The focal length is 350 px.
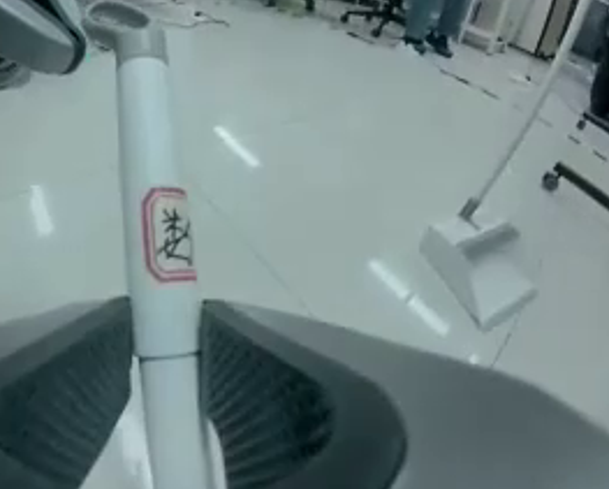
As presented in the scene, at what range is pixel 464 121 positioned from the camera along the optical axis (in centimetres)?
151.4

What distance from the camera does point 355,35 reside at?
2.284 metres

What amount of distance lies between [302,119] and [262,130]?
0.184m

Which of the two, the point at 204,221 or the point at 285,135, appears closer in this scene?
the point at 204,221

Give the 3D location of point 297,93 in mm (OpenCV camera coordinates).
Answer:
(-2, -566, 1289)

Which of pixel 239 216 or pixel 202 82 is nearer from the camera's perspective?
pixel 239 216

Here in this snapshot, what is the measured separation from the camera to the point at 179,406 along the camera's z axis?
0.403ft

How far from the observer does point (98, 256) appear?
0.535m

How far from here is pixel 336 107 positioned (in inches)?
50.62

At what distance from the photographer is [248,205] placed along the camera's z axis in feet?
2.567

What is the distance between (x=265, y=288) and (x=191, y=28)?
1.708m

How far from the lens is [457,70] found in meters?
2.194

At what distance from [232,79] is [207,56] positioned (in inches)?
10.84

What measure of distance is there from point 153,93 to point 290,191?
75.0 centimetres

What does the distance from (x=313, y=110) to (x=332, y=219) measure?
0.567 meters

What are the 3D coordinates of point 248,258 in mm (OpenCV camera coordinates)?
(-103, 28, 681)

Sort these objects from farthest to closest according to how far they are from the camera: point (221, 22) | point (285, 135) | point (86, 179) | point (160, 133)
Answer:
1. point (221, 22)
2. point (285, 135)
3. point (86, 179)
4. point (160, 133)

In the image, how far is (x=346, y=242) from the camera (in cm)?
79.4

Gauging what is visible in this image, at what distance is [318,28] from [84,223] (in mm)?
2276

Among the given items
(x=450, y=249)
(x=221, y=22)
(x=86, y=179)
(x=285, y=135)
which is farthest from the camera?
(x=221, y=22)

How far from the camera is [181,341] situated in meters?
0.119

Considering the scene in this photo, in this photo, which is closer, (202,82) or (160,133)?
(160,133)

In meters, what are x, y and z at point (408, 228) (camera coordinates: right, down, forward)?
(0.248, -0.033, 0.891)
